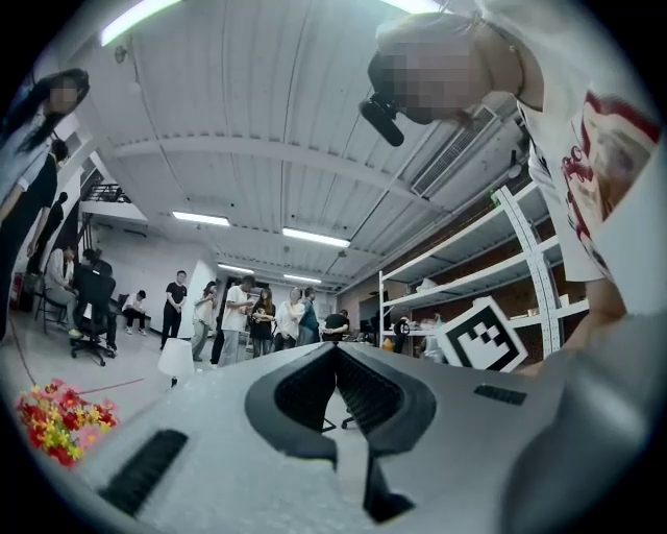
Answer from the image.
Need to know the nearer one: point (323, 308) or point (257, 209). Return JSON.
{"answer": "point (257, 209)"}

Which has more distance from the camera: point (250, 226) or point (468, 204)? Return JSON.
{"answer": "point (250, 226)"}

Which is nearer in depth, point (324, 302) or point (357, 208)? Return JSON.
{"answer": "point (357, 208)"}

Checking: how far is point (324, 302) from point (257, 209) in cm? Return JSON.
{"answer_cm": 380}

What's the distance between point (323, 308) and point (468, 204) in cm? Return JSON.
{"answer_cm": 491}

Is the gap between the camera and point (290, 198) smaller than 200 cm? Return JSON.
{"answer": false}

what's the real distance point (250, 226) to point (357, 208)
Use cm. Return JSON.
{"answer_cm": 242}

